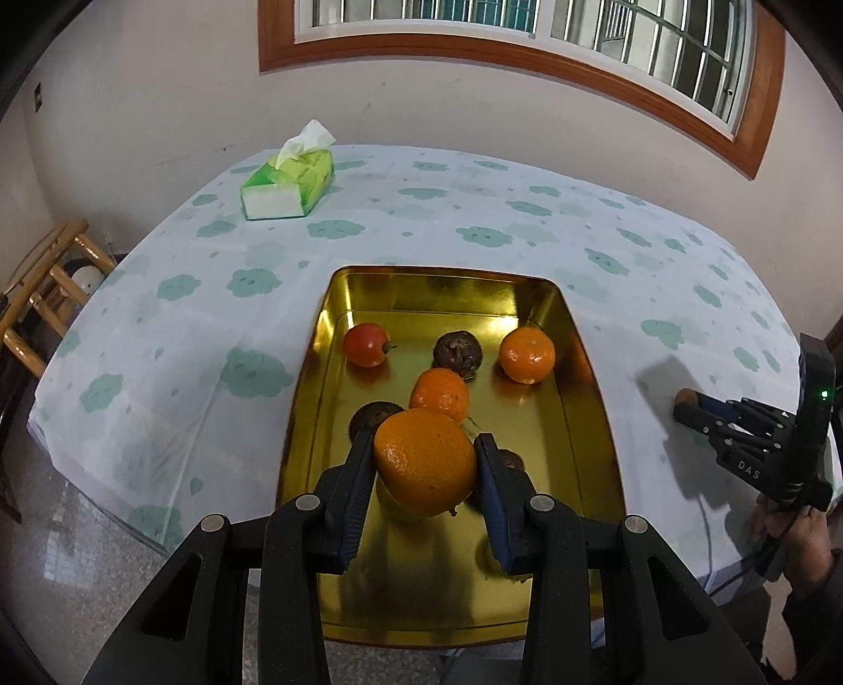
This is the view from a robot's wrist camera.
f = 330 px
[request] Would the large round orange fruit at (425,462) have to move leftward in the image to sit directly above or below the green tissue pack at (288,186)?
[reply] Yes.
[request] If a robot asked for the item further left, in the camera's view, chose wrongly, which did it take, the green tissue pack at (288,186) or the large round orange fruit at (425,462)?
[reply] The large round orange fruit.
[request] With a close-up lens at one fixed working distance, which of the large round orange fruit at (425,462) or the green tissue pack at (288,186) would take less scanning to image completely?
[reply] The large round orange fruit.
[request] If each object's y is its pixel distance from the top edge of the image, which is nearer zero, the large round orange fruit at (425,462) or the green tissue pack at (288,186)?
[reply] The green tissue pack.
